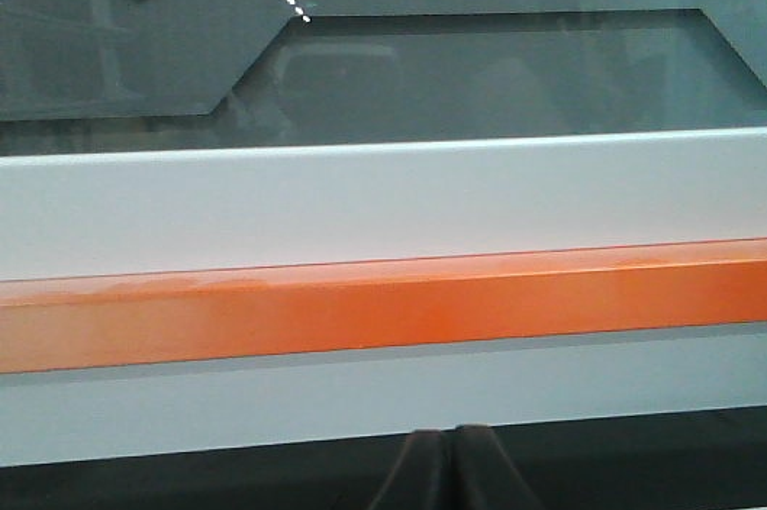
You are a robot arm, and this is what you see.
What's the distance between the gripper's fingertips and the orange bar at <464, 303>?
10.3 centimetres.
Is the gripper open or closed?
The gripper is closed, with its two dark fingers together.
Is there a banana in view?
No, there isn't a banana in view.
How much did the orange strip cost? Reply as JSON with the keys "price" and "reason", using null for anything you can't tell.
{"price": null, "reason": "The photo doesn't show what the orange strip cost."}
